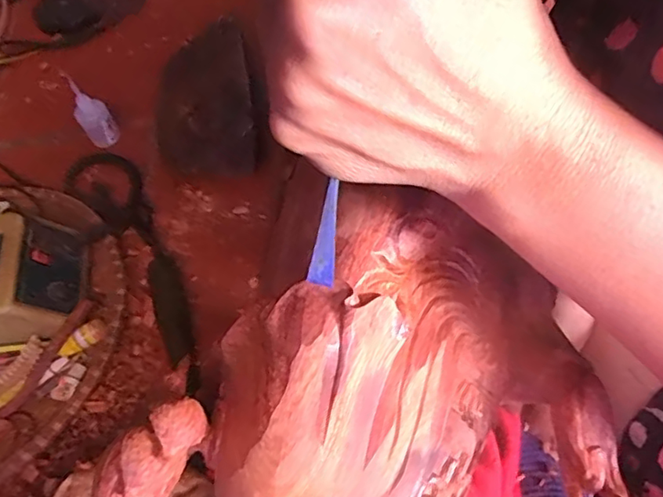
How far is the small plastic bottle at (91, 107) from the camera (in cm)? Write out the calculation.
Edge pixels: (63, 74), (114, 144)
Physical size ~ 10.2 cm
Size in the image = sqrt((114 - 63)**2 + (144 - 74)**2) = 87 px
Focal length ~ 560 px
Distance from the camera = focal length * physical size / size in the image = 560 * 10.2 / 87 = 65.7 cm
